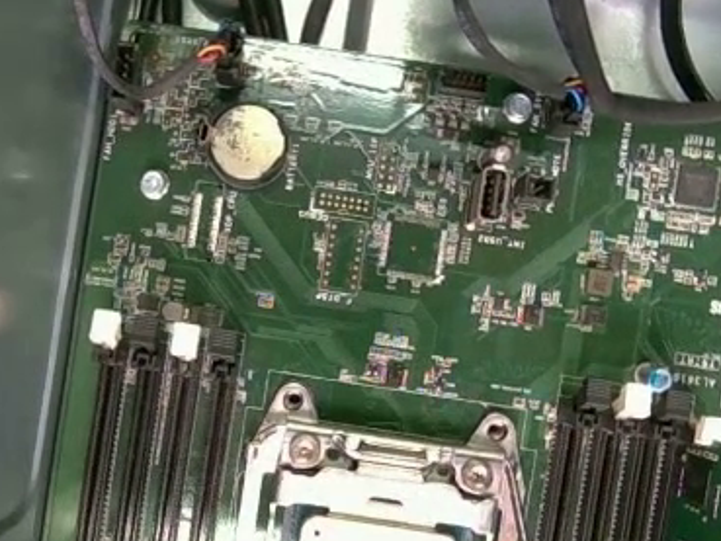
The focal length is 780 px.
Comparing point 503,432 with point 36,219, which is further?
point 503,432

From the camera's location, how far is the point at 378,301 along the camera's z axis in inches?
8.35

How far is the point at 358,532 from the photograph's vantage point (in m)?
0.20

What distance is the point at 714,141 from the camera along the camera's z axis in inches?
8.76

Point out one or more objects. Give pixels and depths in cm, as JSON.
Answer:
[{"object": "cpu cover", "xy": [368, 459], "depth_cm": 20.3}]

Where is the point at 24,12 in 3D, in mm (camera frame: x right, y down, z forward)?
(-69, -53, 158)

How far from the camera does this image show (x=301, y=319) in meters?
0.21

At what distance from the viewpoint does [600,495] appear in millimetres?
209

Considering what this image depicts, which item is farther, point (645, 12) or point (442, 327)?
point (645, 12)

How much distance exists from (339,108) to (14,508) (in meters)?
0.14

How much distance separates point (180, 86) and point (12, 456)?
0.11 metres

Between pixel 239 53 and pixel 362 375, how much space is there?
0.297 feet

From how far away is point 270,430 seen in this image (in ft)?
0.67

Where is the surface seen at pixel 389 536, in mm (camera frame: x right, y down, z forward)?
(8, 70, 200)

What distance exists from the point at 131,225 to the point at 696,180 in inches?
6.08

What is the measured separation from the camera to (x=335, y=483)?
0.20 metres

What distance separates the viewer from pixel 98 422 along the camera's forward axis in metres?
0.20

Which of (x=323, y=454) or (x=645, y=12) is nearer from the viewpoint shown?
(x=323, y=454)
